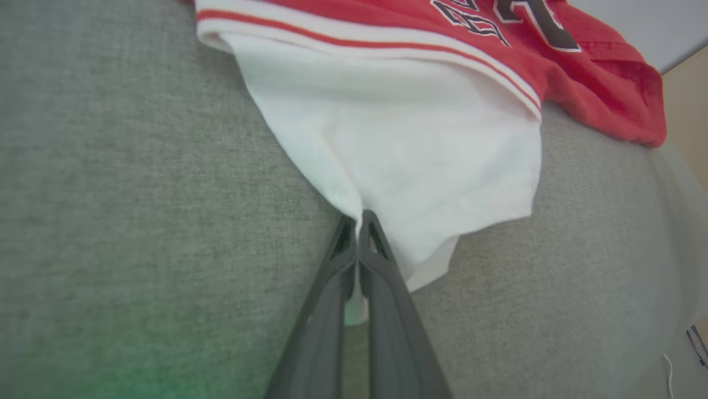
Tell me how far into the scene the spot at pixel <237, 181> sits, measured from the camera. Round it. Approx. 4 in
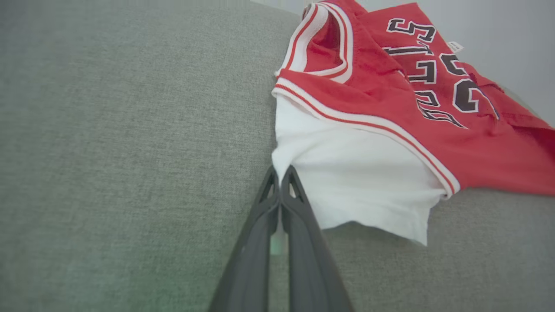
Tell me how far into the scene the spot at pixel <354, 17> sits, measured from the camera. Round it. Approx. 9 in
